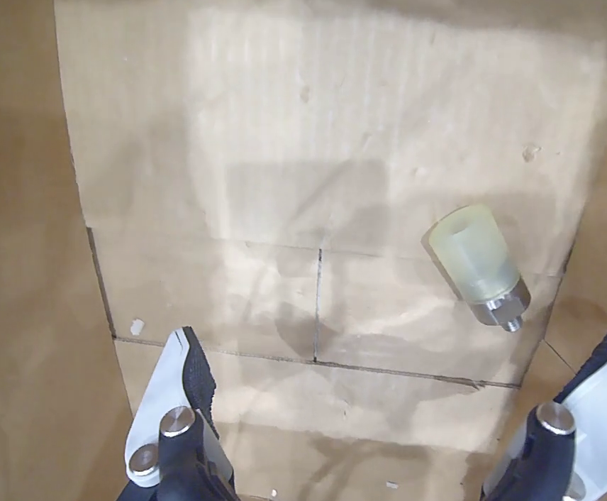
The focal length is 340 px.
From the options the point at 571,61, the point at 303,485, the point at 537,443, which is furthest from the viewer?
the point at 303,485

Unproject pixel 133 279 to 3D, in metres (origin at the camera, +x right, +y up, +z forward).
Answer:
(-0.085, -0.017, 0.185)

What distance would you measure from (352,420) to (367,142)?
0.479 ft

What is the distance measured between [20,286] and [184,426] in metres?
0.117

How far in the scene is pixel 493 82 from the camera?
12.1 centimetres

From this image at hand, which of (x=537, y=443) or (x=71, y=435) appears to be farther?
(x=71, y=435)

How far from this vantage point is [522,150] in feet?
0.408

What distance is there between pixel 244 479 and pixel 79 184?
194mm

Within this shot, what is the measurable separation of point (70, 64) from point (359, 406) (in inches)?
8.16

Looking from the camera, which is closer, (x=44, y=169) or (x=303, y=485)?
(x=44, y=169)

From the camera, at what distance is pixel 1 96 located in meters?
0.141

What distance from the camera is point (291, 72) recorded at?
0.139 metres

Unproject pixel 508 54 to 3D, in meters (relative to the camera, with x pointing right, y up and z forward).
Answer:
(0.073, 0.071, 0.117)

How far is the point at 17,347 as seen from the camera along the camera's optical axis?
0.498 feet

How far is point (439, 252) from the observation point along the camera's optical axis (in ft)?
0.468

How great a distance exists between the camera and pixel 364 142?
0.140 meters

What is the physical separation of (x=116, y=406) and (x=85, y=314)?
0.063 metres

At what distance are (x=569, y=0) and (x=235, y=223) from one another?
155 mm

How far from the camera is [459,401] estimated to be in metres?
0.163

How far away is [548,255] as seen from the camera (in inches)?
5.23

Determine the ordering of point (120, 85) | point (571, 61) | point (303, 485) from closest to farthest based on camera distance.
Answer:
1. point (571, 61)
2. point (120, 85)
3. point (303, 485)

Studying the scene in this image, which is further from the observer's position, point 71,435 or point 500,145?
point 71,435

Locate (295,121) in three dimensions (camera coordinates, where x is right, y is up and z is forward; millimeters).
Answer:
(-3, 50, 144)
